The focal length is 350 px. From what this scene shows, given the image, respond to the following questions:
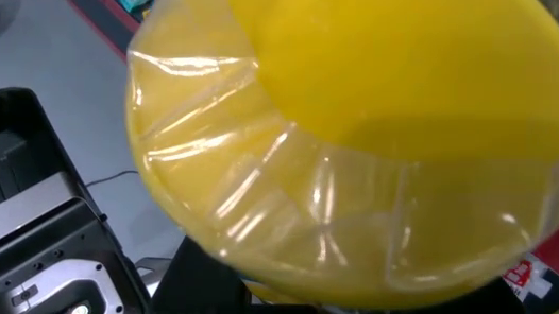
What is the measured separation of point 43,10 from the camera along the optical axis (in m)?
1.878

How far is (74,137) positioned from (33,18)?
86.4cm

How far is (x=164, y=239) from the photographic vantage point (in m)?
1.262

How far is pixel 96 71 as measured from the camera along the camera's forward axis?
5.333ft

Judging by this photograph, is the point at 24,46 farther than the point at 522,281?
Yes

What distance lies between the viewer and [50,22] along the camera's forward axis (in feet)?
5.989

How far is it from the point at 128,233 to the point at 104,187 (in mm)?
226

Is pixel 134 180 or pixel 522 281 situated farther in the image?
pixel 134 180

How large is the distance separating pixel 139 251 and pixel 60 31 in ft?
4.173

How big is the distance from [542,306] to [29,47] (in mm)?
2229

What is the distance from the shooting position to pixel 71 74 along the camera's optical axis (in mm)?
1645

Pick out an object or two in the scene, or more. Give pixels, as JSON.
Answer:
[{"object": "lid", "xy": [374, 102]}]

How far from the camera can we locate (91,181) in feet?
4.577

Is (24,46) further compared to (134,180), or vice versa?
(24,46)

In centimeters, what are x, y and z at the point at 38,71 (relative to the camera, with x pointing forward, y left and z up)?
(169.3, 115.5, 41.1)

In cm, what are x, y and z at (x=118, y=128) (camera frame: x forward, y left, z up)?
(147.7, 67.3, 11.8)

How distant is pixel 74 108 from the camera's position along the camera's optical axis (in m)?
1.556

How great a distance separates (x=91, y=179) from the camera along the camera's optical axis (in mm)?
1398
